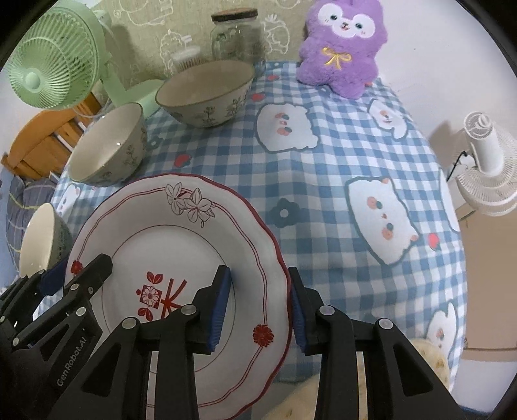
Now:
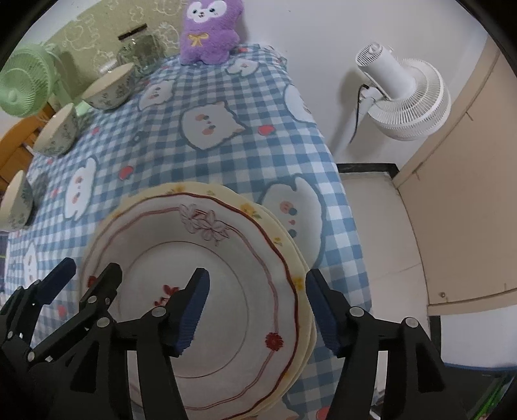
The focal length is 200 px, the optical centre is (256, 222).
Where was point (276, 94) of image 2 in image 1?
[432, 183]
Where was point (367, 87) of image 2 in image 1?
[466, 155]
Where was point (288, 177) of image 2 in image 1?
[444, 302]
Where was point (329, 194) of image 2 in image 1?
[460, 315]
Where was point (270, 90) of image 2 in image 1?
[426, 174]
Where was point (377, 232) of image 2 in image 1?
hidden
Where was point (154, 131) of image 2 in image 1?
[314, 208]
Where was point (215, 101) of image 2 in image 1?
[380, 175]
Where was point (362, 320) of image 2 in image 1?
on the gripper
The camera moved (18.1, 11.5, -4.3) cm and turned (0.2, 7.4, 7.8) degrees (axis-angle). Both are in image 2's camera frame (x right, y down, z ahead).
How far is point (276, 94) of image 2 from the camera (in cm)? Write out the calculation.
Same point in image 1: (432, 183)
Lens distortion: too large to triangulate
Depth ≈ 26.7 cm
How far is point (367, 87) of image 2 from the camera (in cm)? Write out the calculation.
Same point in image 1: (466, 155)
Lens distortion: too large to triangulate
Depth ≈ 38.2 cm
